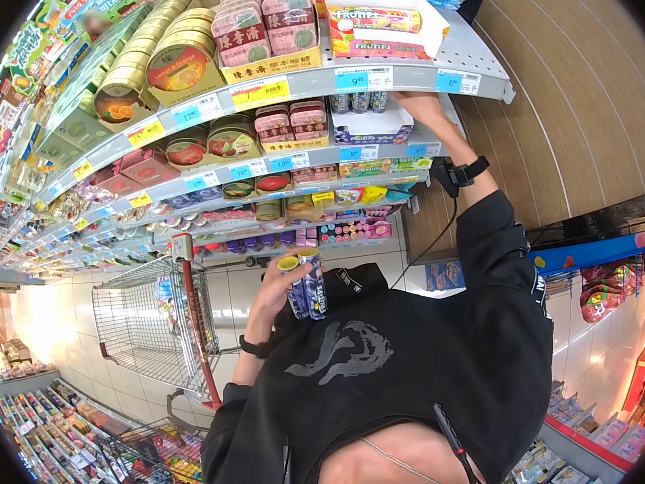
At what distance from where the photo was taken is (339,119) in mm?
469

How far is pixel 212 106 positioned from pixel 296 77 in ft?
0.42

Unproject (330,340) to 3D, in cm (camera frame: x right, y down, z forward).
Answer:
(1.4, 17.3, 41.0)

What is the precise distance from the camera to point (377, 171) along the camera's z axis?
26.49 inches

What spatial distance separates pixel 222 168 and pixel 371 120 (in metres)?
0.33

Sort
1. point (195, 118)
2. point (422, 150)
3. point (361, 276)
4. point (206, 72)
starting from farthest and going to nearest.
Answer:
point (361, 276) → point (422, 150) → point (195, 118) → point (206, 72)

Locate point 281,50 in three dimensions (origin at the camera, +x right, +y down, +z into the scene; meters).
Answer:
(-0.057, -0.253, 0.251)

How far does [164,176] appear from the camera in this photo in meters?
0.47

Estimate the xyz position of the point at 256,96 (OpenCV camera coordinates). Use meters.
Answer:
(-0.092, -0.201, 0.292)

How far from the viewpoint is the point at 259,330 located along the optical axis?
0.44 m

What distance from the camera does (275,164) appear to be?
48.8 cm

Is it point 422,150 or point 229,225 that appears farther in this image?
point 229,225

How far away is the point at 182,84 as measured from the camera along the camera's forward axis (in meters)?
0.24

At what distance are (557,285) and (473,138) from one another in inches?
21.40

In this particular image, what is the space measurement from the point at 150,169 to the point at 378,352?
1.823 ft

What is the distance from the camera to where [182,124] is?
307 millimetres

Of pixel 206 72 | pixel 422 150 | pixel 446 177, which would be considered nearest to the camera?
pixel 206 72

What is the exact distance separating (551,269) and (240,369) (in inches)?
31.88

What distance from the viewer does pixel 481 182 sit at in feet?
1.08

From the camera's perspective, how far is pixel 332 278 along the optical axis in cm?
60.5

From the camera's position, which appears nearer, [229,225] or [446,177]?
[446,177]

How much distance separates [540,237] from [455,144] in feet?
1.50

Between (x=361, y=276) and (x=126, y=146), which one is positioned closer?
(x=126, y=146)
